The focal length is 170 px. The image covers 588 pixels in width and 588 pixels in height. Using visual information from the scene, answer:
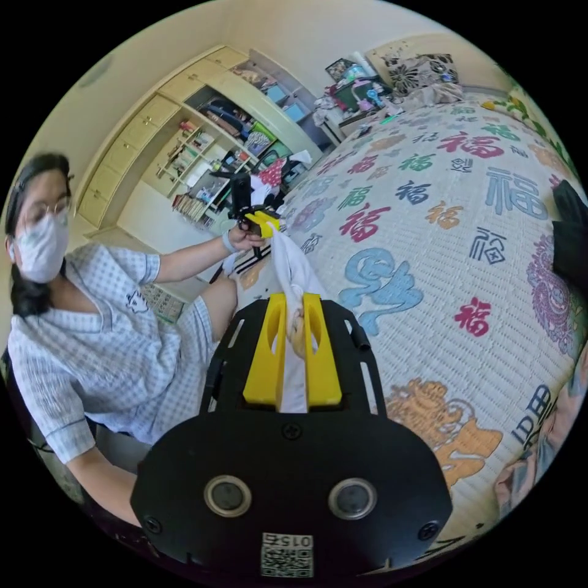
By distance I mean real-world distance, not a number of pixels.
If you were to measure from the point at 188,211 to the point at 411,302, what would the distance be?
2654mm

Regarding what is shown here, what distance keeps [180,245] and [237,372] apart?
10.448ft

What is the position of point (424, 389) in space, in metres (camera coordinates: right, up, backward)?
(0.147, -0.101, -0.140)

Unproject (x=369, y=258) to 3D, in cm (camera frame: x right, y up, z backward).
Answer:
(13.7, 7.3, -28.5)

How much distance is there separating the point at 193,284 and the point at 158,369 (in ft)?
9.266

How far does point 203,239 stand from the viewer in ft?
8.363

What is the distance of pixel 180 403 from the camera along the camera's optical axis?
1.043ft

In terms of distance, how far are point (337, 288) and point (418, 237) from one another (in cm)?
17.0

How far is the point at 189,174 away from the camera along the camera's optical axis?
1.970 m

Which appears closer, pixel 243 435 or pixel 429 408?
pixel 243 435

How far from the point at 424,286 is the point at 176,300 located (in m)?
2.447

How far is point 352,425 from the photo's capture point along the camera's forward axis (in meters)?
0.044

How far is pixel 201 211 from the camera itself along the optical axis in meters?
2.017

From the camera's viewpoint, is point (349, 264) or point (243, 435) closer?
point (243, 435)

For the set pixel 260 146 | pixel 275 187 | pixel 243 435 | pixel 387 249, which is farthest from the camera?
pixel 260 146

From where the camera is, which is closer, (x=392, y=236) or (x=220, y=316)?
(x=392, y=236)

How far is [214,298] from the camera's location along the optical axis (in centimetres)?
61.7

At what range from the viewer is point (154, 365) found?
0.314m

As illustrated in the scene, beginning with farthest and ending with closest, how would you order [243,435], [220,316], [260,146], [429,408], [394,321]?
[260,146] → [220,316] → [394,321] → [429,408] → [243,435]

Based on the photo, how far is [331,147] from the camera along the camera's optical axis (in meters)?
2.145

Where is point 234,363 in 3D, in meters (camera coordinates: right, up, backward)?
(-0.026, -0.029, -0.071)

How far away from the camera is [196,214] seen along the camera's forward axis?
2.010 metres

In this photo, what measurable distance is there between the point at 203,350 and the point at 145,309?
0.231 meters
